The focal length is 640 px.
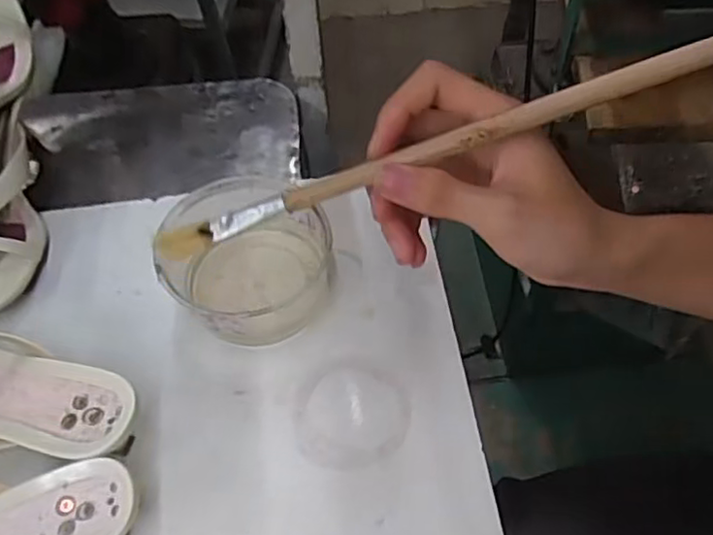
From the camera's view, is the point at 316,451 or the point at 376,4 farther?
the point at 376,4

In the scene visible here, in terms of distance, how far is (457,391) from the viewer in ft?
1.46

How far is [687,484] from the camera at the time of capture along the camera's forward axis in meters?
0.41

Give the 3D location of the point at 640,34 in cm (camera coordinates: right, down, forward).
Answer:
(22.9, -18.5, 50.9)

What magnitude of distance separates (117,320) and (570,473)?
0.36 metres

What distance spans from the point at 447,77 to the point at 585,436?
89.7 centimetres

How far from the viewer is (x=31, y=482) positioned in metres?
0.38

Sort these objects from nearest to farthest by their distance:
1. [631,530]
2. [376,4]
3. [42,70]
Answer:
[631,530], [42,70], [376,4]

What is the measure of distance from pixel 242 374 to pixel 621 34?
0.40 metres

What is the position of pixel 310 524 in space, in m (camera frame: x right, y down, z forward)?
(-0.028, 0.166, 0.408)

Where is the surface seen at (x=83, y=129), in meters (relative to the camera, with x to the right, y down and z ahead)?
(-0.245, -0.123, 0.634)

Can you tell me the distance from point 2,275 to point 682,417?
0.98 m

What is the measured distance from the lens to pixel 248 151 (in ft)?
1.98

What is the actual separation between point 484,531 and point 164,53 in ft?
3.04

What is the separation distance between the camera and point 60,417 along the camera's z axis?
0.40 metres

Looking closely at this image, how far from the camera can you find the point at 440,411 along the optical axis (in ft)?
1.44

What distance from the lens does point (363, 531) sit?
40.1 centimetres

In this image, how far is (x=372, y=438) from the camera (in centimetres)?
43.6

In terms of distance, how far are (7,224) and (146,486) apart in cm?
25.2

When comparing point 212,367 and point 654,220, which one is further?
point 212,367

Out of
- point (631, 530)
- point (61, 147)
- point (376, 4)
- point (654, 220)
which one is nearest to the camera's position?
point (654, 220)

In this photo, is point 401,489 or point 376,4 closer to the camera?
point 401,489

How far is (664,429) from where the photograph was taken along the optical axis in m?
1.02
